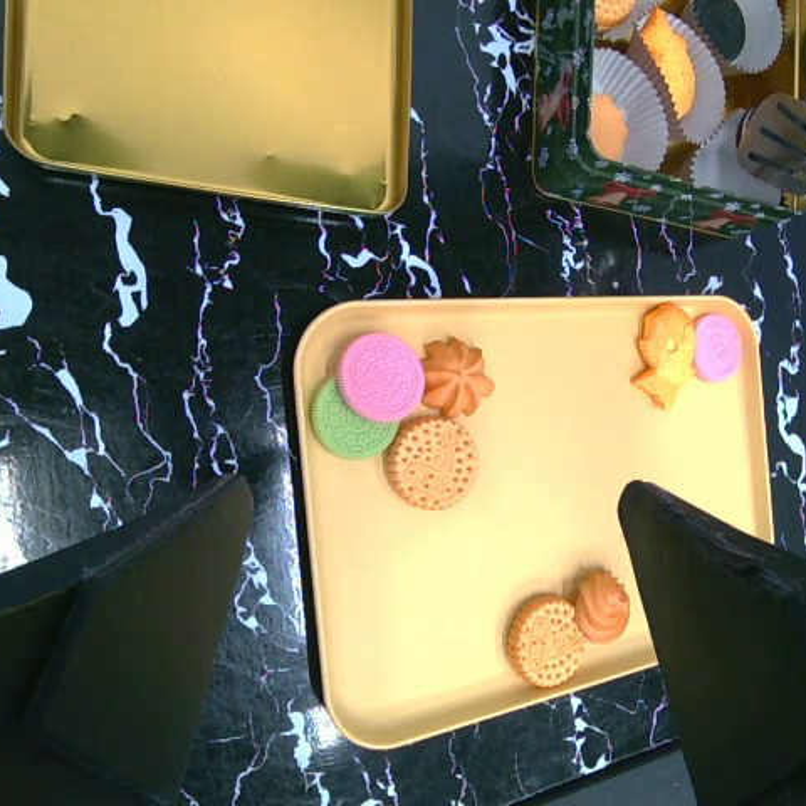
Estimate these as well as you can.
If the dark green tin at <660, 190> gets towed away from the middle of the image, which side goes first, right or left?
right
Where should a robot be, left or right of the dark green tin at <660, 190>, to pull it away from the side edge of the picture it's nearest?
left
